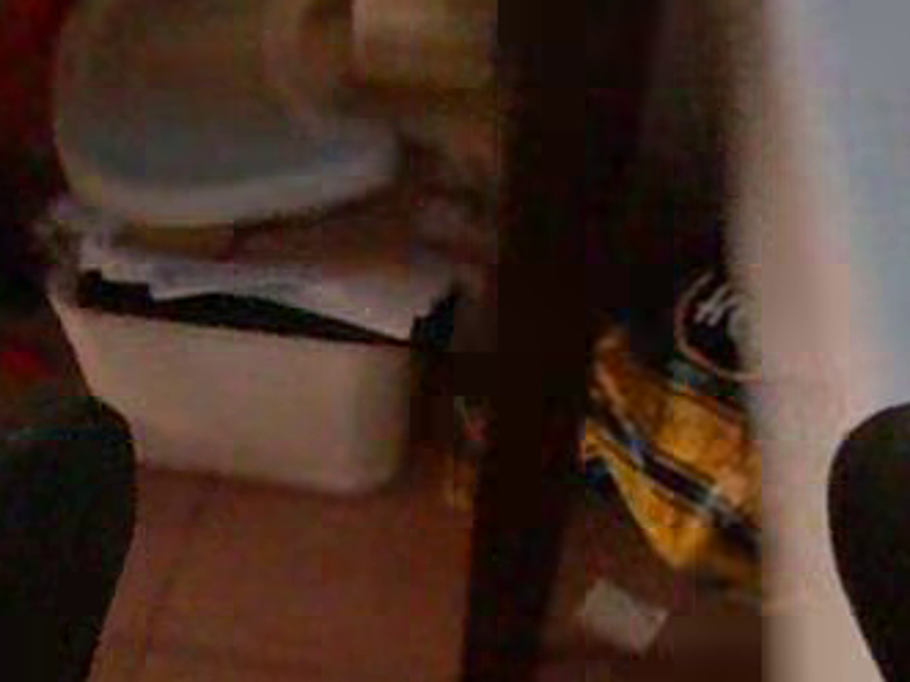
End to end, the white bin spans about 275 mm.
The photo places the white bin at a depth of 928 mm.
